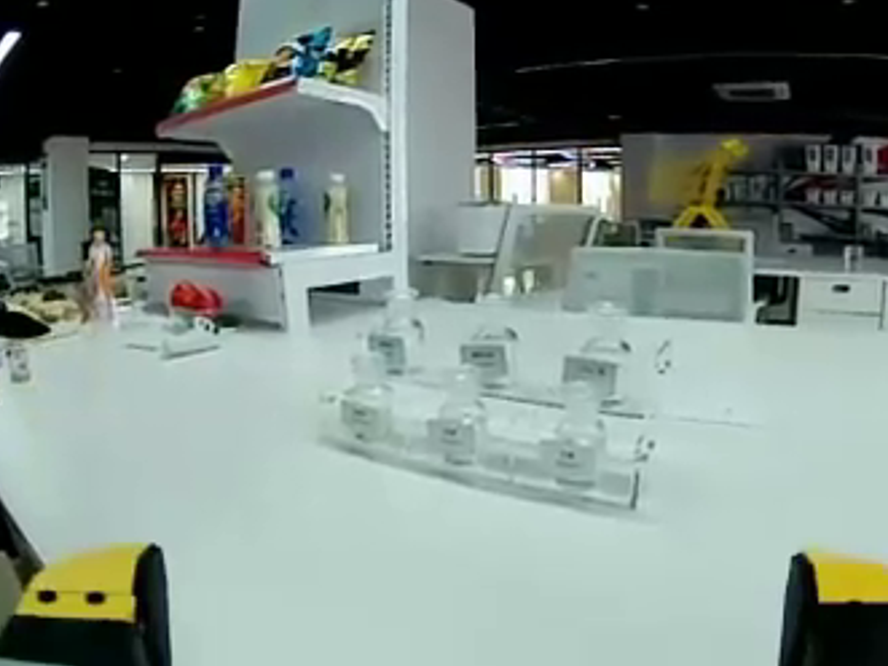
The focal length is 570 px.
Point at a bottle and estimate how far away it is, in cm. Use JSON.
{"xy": [575, 447], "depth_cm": 45.5}
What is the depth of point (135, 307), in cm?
135.9
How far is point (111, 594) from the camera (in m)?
0.078
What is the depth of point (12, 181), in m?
5.773
